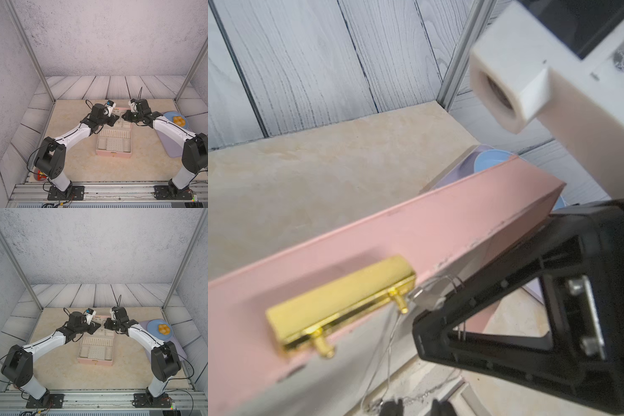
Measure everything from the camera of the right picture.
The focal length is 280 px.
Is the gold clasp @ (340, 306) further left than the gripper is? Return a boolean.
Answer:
True
